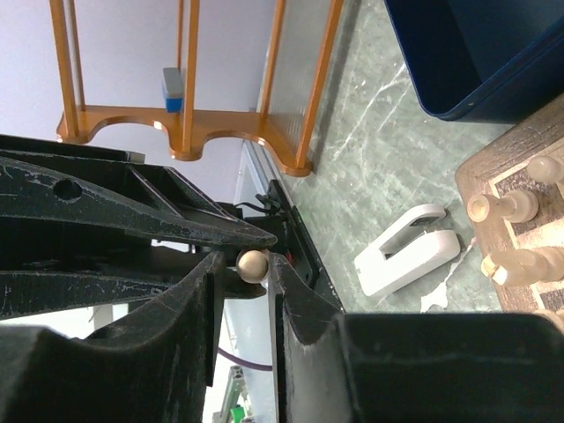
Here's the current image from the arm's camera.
How much is the distance from the surface at (438, 238) to the surface at (137, 273)? Round it. Write numbers in words.

Twenty centimetres.

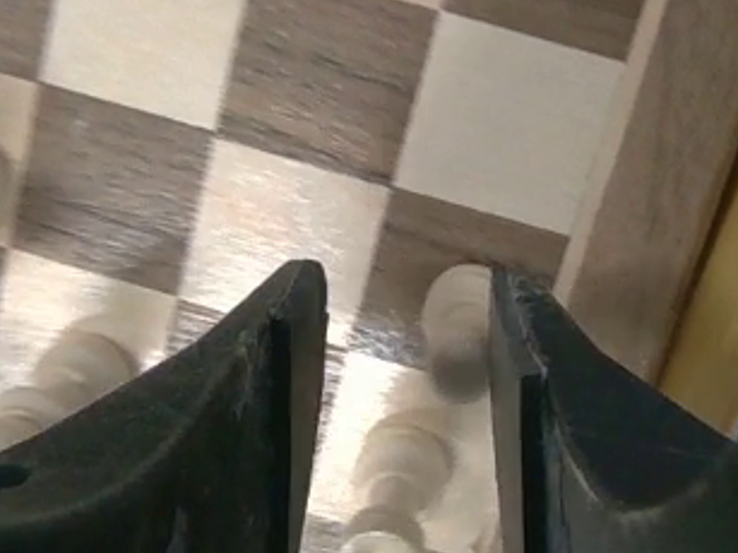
How much is the distance from the surface at (539, 395) to the surface at (131, 207)? Round it. Write numbers in words.

Ten centimetres.

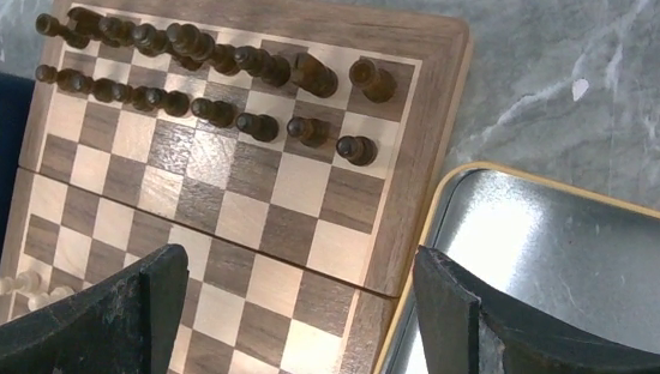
How much is the distance from the surface at (298, 272) to the surface at (588, 314)? Round it. Write numbers in words.

Fifteen centimetres.

